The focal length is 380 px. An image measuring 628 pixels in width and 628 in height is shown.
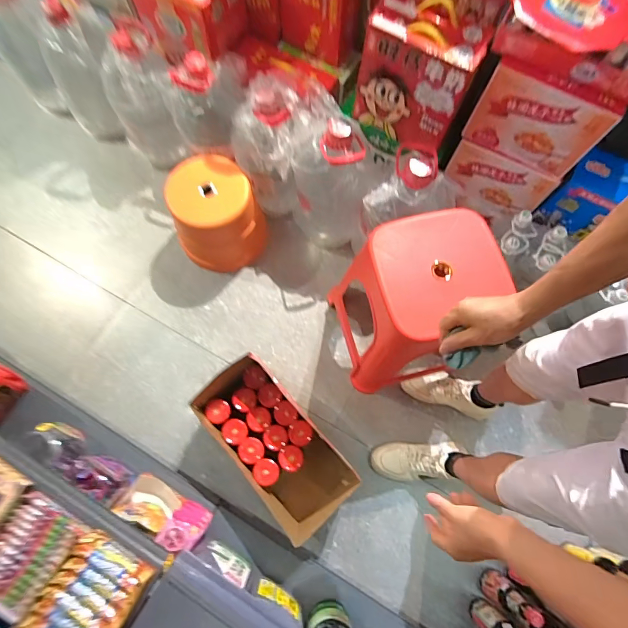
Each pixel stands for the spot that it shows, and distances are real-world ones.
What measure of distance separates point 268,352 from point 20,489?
2.311 feet

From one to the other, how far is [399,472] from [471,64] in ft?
3.400

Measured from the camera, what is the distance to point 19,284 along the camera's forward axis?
126.3 cm

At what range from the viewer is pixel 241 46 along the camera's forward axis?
3.627 feet

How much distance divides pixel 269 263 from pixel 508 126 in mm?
782

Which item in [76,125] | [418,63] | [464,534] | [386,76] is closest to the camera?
[464,534]

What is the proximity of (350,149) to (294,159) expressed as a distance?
16.0 centimetres

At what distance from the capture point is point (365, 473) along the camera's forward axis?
114.9 cm

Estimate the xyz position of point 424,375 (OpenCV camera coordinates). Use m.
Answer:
(0.328, 0.181, 1.123)

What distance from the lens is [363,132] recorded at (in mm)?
1102

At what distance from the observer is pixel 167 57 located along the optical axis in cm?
120.0

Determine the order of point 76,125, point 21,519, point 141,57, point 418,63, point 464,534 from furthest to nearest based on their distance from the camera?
point 76,125 → point 141,57 → point 418,63 → point 21,519 → point 464,534

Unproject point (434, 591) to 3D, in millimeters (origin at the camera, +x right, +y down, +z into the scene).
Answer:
(344, 793, 1080)

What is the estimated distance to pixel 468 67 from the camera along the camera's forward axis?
80.6 centimetres

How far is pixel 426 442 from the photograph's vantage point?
3.746 feet

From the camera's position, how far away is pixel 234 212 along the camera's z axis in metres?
1.127

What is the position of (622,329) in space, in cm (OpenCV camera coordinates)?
(43.1, 2.2, 52.7)

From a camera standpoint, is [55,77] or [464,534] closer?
[464,534]

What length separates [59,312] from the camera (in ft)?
4.082

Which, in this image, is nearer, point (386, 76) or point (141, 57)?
point (386, 76)

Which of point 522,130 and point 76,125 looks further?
point 76,125

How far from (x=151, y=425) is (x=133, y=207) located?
29.90 inches

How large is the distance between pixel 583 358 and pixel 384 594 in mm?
904
